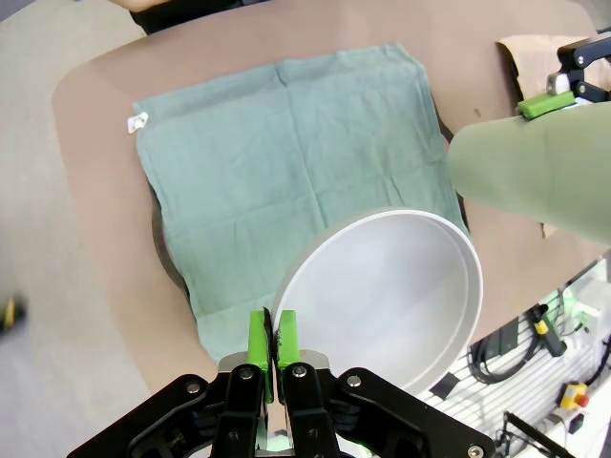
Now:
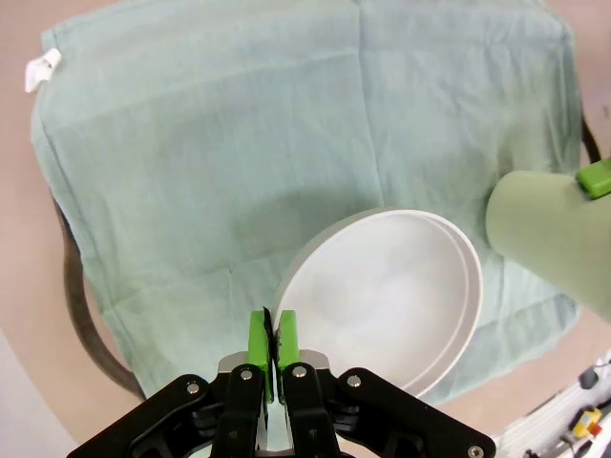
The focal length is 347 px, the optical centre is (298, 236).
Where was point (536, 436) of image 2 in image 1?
[517, 409]
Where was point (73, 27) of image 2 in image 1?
[151, 102]
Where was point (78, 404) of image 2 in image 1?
[140, 315]
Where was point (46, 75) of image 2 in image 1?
[141, 125]
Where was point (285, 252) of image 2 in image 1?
[261, 208]
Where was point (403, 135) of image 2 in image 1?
[316, 147]
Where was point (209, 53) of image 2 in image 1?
[221, 116]
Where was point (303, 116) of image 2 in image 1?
[265, 143]
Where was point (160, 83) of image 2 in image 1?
[199, 130]
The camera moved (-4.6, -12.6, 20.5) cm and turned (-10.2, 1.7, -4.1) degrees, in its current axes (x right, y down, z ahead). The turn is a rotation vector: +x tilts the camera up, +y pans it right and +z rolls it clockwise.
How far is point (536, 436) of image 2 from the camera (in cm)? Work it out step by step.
Match in image 1: (517, 409)
Lens distortion: too large to triangulate
Depth by eye ≈ 61.8 cm
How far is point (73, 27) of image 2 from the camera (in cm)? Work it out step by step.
Match in image 1: (151, 102)
Lens distortion: too large to triangulate
Depth by eye ≈ 16.0 cm
